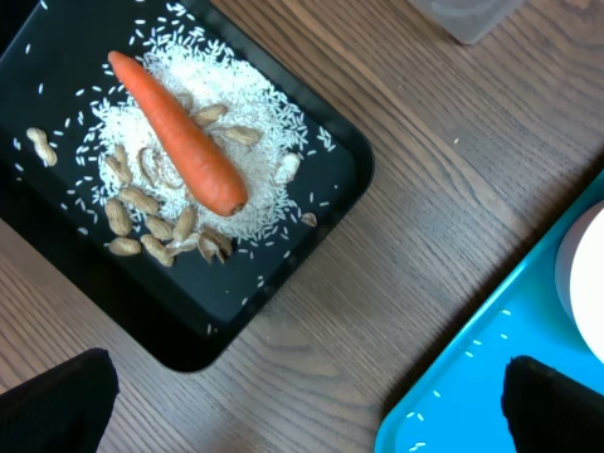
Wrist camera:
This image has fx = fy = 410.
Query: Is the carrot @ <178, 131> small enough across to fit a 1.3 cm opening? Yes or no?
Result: No
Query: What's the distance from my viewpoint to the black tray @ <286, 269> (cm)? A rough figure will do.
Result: 27
